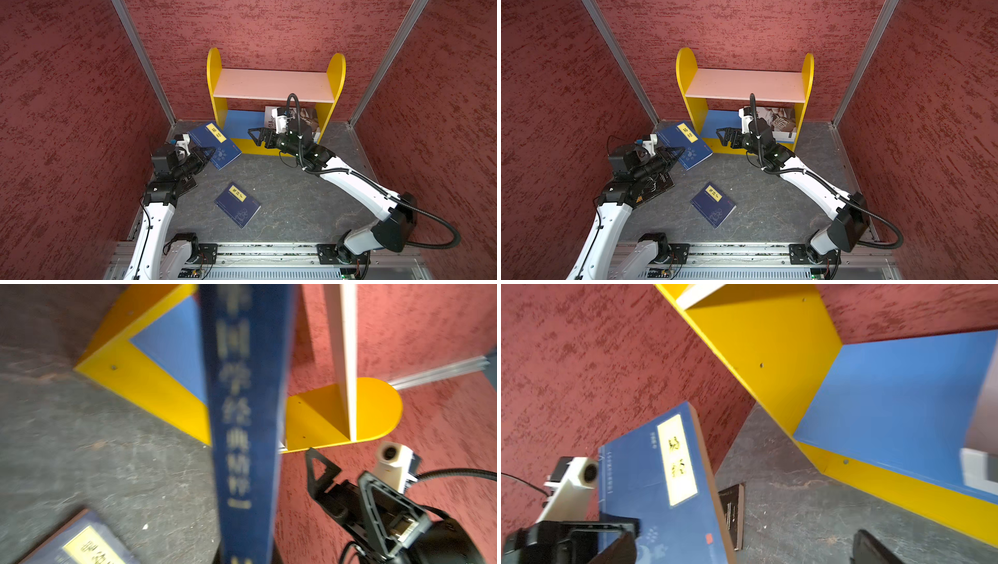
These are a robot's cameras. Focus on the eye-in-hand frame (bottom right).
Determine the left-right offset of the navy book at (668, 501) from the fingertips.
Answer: 7.3 centimetres left
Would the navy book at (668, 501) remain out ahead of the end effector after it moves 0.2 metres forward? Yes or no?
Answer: No
